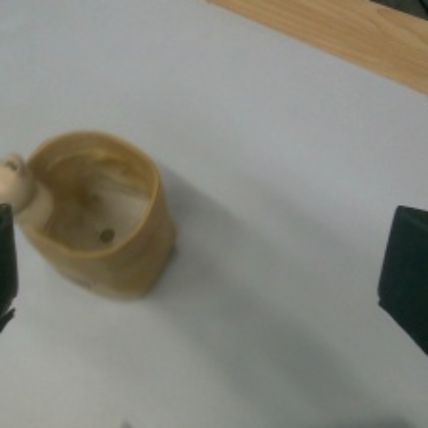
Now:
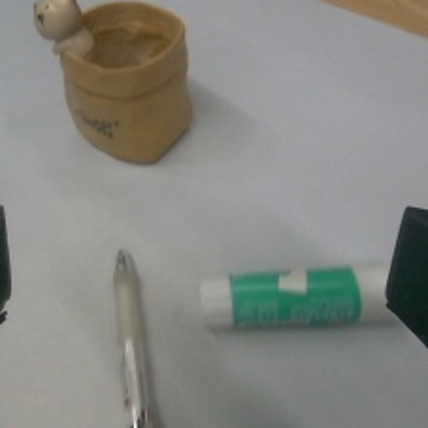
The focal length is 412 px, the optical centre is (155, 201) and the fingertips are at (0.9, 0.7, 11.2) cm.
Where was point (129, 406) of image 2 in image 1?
out of view
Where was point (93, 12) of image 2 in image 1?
[46, 150]
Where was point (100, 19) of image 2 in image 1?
[55, 152]
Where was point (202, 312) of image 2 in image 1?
out of view
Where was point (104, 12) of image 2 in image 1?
[58, 145]
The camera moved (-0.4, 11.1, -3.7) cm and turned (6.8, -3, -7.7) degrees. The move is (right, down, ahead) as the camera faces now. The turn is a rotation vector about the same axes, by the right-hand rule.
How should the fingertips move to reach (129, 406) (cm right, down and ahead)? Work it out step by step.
Same point in image 1: out of view, so can't triangulate
Depth by eye ~ 18.7 cm
Right of the camera = (x - centre x) * depth / focal length = (129 - 155) * 18.7 / 412 = -1.2 cm
Down from the camera = (y - centre y) * depth / focal length = (406 - 201) * 18.7 / 412 = 9.3 cm
From the fingertips = (right, down, depth) - fingertips = (-1.2, 9.3, 18.7) - (0.9, 0.7, 11.2) = (-2.1, 8.6, 7.5) cm
Would closing now pinch that exact spot? no
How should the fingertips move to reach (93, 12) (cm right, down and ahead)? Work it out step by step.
Same point in image 1: (46, 150)
Lens distortion: small
Corrected for the turn = (46, 150) rotated by (-6.8, 3, 7.7) degrees = (74, 187)
Disparity in y = 187 - 12 = 175 px
Pixels from centre = 187 - 201 = -14 px
Depth = (focal length * move down - pixels from centre * move ahead) / disparity = (412 * 11.1 - (-14) * (-3.7)) / 175 = (4573.2 - 51.8) / 175 = 4521.4 / 175 = 25.8 cm
Right of the camera = (x - centre x) * depth / focal length = (93 - 155) * 25.8 / 412 = -3.9 cm
Down from the camera = (y - centre y) * depth / focal length = (12 - 201) * 25.8 / 412 = -11.8 cm
From the fingertips = (right, down, depth) - fingertips = (-3.9, -11.8, 25.8) - (0.9, 0.7, 11.2) = (-4.8, -12.5, 14.6) cm
Would closing now pinch that exact spot? no
